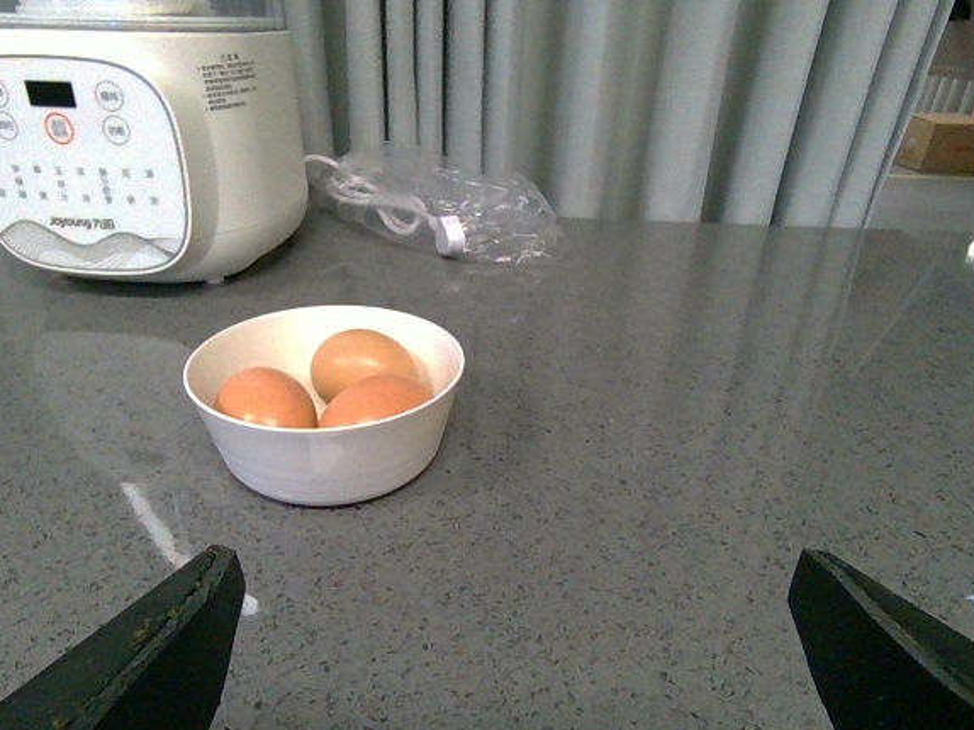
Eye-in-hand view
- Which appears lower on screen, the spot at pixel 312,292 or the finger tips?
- The finger tips.
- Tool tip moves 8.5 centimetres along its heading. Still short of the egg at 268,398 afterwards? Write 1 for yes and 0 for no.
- 1
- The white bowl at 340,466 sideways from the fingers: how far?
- Left 5.0 centimetres.
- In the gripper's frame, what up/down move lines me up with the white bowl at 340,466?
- Down 7.6 centimetres.
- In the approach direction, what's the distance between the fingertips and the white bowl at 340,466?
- 13.8 centimetres.
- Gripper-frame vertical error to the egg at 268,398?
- Down 6.2 centimetres.
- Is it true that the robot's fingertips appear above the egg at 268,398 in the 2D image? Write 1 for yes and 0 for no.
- 0.
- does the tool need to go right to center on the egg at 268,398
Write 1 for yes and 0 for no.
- 0
